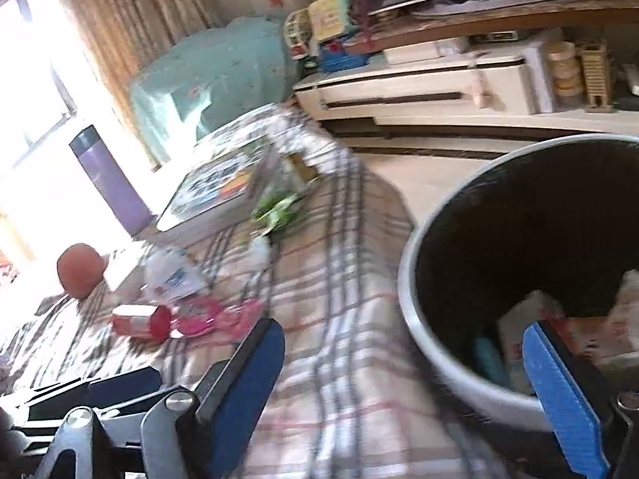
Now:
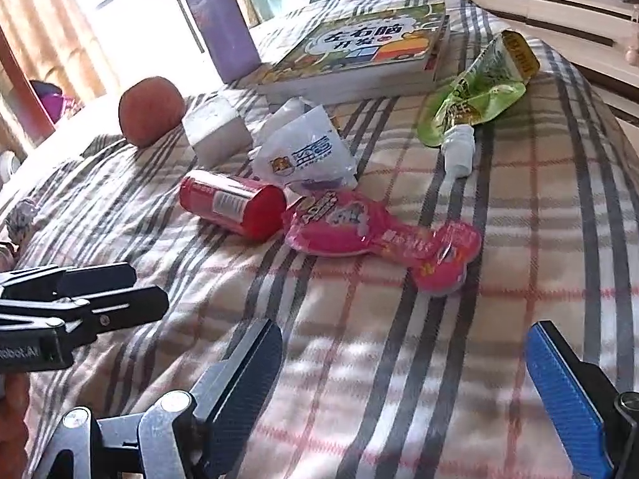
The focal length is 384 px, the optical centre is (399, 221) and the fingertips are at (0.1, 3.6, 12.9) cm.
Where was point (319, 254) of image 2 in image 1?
[189, 337]
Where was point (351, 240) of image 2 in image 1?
[203, 324]
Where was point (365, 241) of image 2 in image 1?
[210, 323]
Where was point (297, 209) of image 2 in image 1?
[177, 316]
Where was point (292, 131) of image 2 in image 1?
[162, 268]
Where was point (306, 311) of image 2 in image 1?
[188, 370]
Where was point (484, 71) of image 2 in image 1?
[277, 191]
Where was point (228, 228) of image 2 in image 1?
[144, 338]
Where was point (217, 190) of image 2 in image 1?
[131, 316]
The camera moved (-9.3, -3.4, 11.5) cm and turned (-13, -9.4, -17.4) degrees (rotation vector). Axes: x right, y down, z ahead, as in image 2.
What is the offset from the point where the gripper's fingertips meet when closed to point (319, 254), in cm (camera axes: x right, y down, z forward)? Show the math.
Match in image 1: (189, 337)
Lens distortion: too large to triangulate
Depth ≈ 17.7 cm
Right of the camera = (x - centre x) × depth / focal length = (319 - 399) × 17.7 / 384 = -3.7 cm
Down from the camera = (y - centre y) × depth / focal length = (254 - 221) × 17.7 / 384 = 1.5 cm
Offset = (right, down, depth) - fingertips = (-3.7, 1.5, 17.7) - (0.1, 3.6, 12.9) = (-3.8, -2.1, 4.8) cm
Would the fingertips close on that exact spot? no
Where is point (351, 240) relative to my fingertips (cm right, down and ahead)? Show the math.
Match in image 1: (203, 324)
Lens distortion: too large to triangulate
Depth ≈ 17.3 cm
Right of the camera = (x - centre x) × depth / focal length = (351 - 399) × 17.3 / 384 = -2.2 cm
Down from the camera = (y - centre y) × depth / focal length = (240 - 221) × 17.3 / 384 = 0.9 cm
Offset = (right, down, depth) - fingertips = (-2.2, 0.9, 17.3) - (0.1, 3.6, 12.9) = (-2.3, -2.7, 4.4) cm
Would the fingertips close on that exact spot? no
